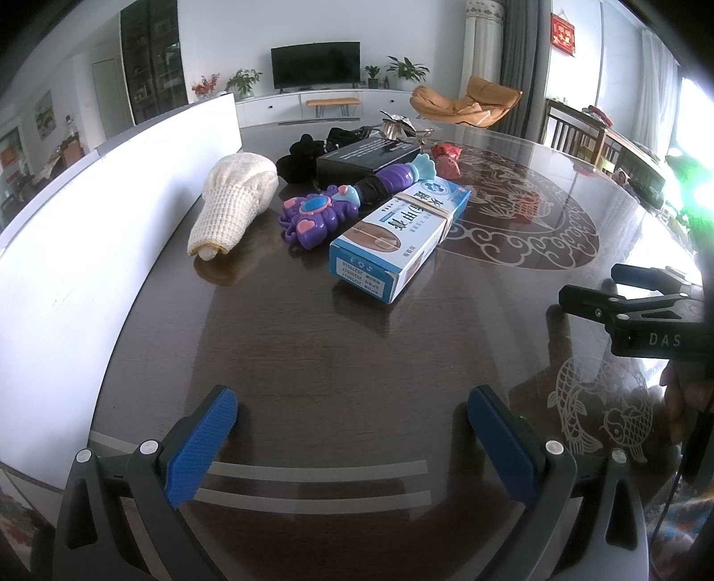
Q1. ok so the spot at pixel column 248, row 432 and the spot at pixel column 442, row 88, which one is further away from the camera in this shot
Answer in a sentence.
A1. My answer is the spot at pixel column 442, row 88.

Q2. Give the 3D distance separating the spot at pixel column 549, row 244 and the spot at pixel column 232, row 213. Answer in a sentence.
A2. They're about 28.1 cm apart.

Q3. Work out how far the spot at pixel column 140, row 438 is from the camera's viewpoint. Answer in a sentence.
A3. It's about 10.5 cm away.

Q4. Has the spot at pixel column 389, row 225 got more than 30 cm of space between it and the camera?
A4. no

